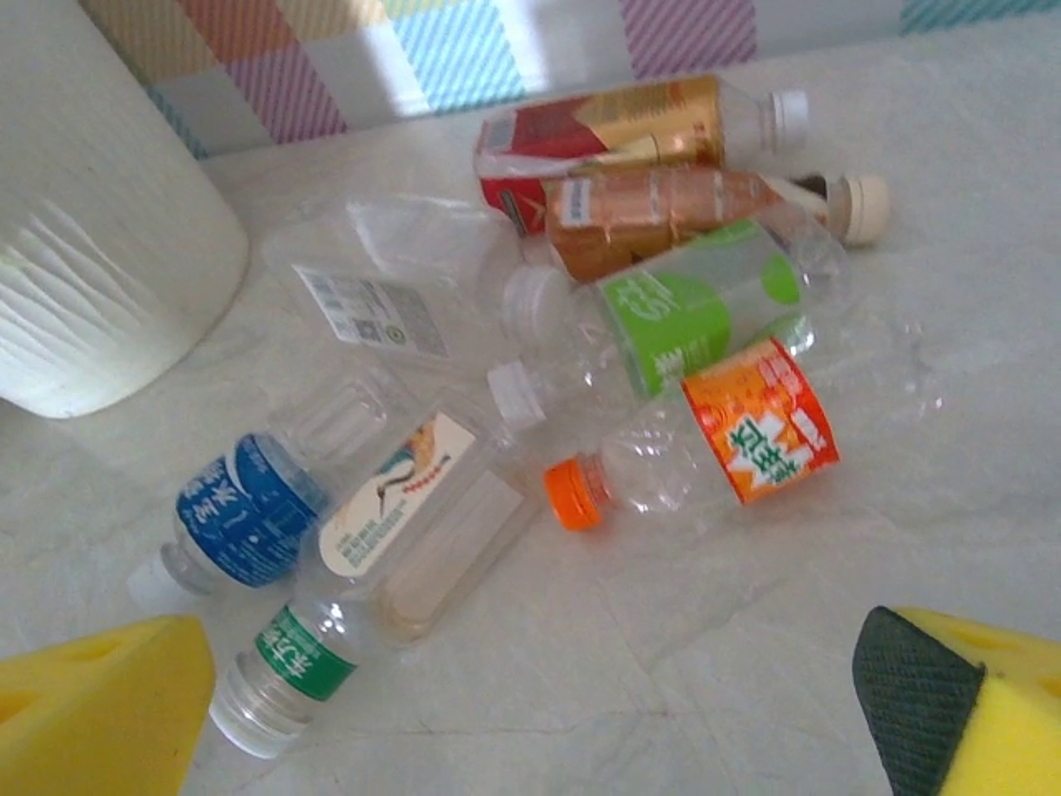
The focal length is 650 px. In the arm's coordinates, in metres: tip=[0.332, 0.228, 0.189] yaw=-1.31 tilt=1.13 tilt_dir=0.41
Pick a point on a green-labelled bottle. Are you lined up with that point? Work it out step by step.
Green-labelled bottle: pixel (680, 324)
Where the gripper would land if it went straight down: (688, 791)
Error right in the image ≈ 0.029 m
Error up in the image ≈ 0.161 m
Image right, in the arm's axes = (cos(yaw), sin(yaw)) = (cos(-1.31), sin(-1.31)) = (0.258, -0.966)
Image up, in the arm's axes = (-sin(yaw), cos(yaw)) = (0.966, 0.258)
Move = error right × image right + error up × image up = 0.029 × (0.258, -0.966) + 0.161 × (0.966, 0.258) = (0.163, 0.014) m
New position = tip + move = (0.332, 0.228) + (0.163, 0.014) = (0.495, 0.242) m
Distance to move = √(0.163² + 0.014²) = 0.164 m
Lined up (within 0.02 m)? 0.164 ≥ 0.02, so no
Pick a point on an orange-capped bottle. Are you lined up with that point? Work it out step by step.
Orange-capped bottle: pixel (730, 440)
Where the gripper would land if it went straight down: (688, 791)
Error right in the image ≈ 0.038 m
Error up in the image ≈ 0.105 m
Image right, in the arm's axes = (cos(yaw), sin(yaw)) = (cos(-1.31), sin(-1.31)) = (0.258, -0.966)
Image up, in the arm's axes = (-sin(yaw), cos(yaw)) = (0.966, 0.258)
Move = error right × image right + error up × image up = 0.038 × (0.258, -0.966) + 0.105 × (0.966, 0.258) = (0.111, -0.010) m
New position = tip + move = (0.332, 0.228) + (0.111, -0.010) = (0.443, 0.218) m
Distance to move = √(0.111² + (-0.010)²) = 0.111 m
Lined up (within 0.02 m)? 0.111 ≥ 0.02, so no
